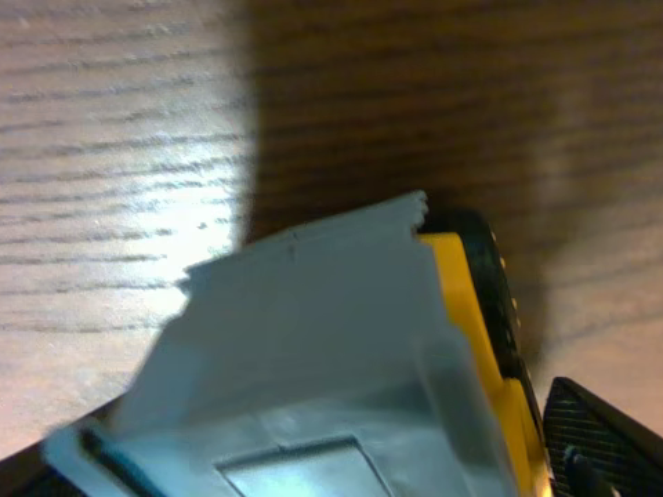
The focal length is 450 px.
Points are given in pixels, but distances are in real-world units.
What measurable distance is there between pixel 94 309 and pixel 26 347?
2.9 centimetres

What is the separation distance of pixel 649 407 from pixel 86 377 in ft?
0.573

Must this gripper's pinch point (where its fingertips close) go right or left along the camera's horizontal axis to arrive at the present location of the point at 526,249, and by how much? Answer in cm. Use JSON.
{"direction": "right", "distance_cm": 4.1}

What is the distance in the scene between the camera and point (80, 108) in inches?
3.76

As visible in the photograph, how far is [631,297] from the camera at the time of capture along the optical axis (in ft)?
0.364

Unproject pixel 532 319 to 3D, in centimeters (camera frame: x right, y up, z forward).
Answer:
(5.4, -1.9, 11.7)

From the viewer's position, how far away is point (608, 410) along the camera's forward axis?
0.235 ft

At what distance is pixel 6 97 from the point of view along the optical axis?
0.314ft

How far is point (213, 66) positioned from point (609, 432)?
0.095m

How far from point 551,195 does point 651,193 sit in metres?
0.022

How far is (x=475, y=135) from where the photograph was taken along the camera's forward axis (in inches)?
3.61

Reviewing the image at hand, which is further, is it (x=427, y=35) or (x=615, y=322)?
(x=615, y=322)

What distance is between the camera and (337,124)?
0.306ft

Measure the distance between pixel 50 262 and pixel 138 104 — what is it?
0.052 meters

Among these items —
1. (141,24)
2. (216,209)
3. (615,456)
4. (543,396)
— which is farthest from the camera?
(543,396)

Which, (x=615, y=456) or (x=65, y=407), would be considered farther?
(x=65, y=407)

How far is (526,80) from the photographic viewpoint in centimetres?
8.5

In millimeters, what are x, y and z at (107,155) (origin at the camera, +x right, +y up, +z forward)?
(-49, 20, 101)

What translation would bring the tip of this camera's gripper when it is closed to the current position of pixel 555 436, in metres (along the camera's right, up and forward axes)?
(0.038, -0.003, -0.009)

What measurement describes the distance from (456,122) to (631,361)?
0.090 meters

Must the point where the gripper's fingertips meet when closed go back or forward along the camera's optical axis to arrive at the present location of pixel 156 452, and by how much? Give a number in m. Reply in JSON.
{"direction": "back", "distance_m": 0.033}

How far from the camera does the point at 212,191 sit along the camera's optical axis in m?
0.104

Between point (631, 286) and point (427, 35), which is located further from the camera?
point (631, 286)

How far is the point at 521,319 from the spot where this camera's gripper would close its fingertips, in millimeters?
53

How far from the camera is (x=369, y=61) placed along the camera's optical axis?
0.086 m

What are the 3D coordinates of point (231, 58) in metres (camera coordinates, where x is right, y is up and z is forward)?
(-0.019, 0.037, 0.088)

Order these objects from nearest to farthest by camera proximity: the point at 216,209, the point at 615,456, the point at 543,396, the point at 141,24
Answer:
the point at 615,456 → the point at 141,24 → the point at 216,209 → the point at 543,396
